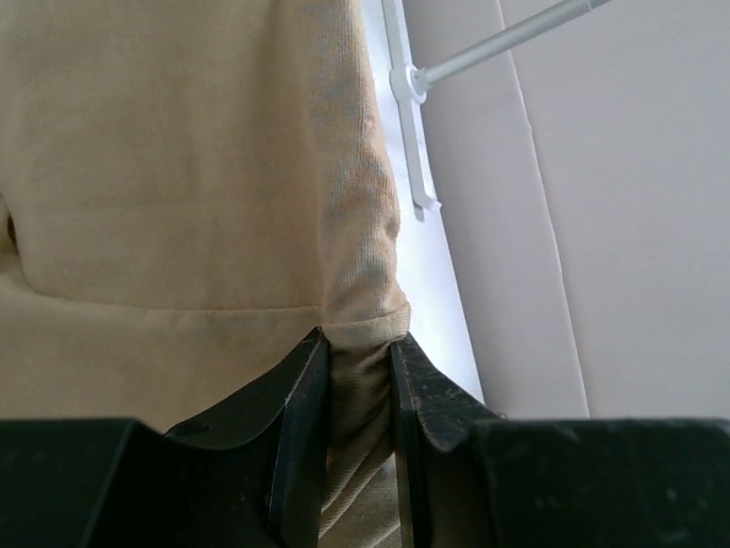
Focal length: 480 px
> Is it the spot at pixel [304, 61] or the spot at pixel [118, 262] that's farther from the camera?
The spot at pixel [118, 262]
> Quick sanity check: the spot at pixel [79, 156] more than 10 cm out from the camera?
Yes
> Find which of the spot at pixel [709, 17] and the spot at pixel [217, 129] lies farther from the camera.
The spot at pixel [709, 17]
